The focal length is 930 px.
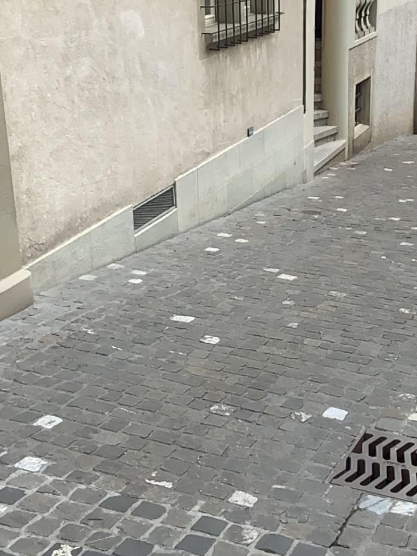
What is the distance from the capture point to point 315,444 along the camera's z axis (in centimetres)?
361

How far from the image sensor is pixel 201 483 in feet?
10.7

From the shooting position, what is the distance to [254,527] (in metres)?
3.00

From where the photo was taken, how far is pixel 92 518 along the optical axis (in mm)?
3010

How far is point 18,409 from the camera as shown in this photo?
12.5 ft

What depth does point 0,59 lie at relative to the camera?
16.1 ft

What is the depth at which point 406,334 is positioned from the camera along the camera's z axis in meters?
4.84

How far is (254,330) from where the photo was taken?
484cm

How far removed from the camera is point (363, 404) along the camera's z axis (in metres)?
3.99
